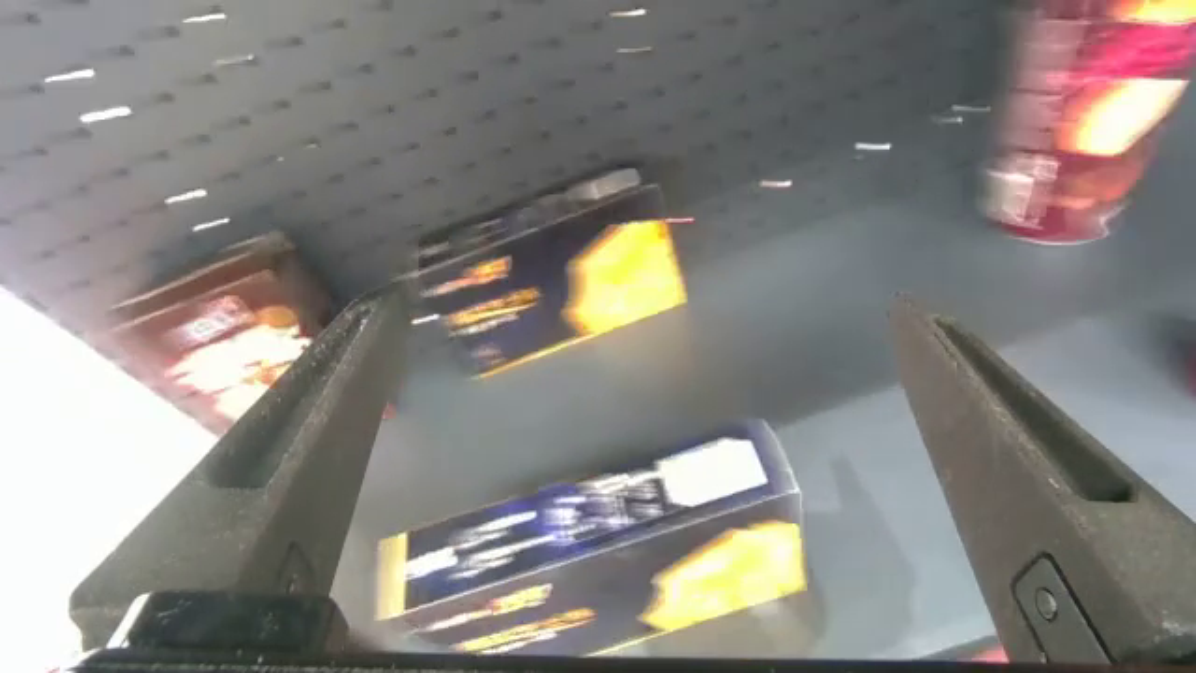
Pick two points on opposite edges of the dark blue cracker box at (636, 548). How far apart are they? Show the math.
Actual size ~ 17.1 cm
Endpoints: (393, 625), (798, 498)
Size in the image = sqrt((798 - 393)**2 + (625 - 498)**2) = 424 px
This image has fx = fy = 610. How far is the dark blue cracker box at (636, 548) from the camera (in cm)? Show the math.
Depth = focal length * actual size / size in the image = 610 * 17.1 / 424 = 24.6 cm
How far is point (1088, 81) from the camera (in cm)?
31.3
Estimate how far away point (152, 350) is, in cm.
38.0
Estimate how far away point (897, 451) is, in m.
0.335
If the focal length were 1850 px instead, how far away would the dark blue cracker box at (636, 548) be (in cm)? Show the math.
Depth = focal length * actual size / size in the image = 1850 * 17.1 / 424 = 74.6 cm
